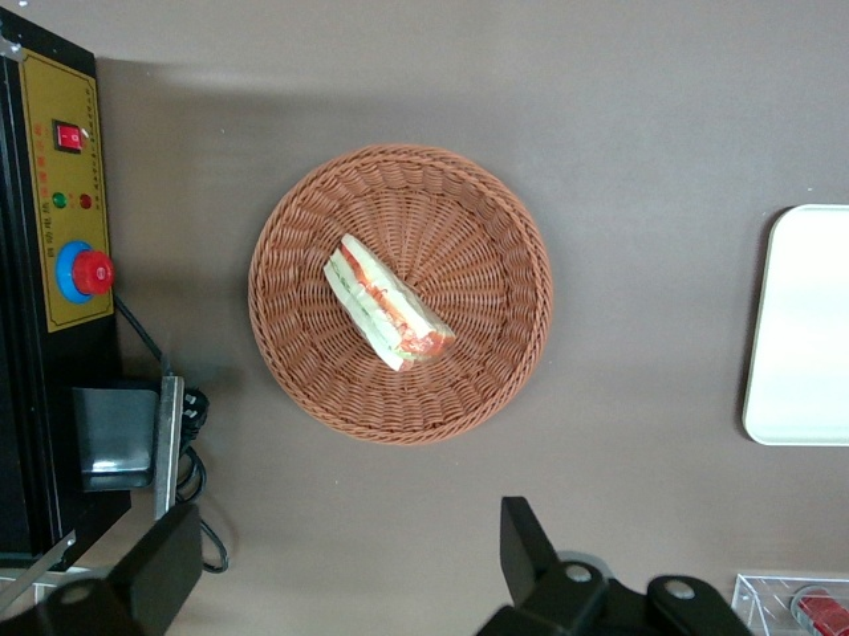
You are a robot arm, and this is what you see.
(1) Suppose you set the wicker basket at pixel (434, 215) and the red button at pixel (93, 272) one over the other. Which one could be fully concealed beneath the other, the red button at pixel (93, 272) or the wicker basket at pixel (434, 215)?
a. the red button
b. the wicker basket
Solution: a. the red button
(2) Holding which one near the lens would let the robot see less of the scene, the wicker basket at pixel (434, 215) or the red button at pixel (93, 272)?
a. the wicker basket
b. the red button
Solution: a. the wicker basket
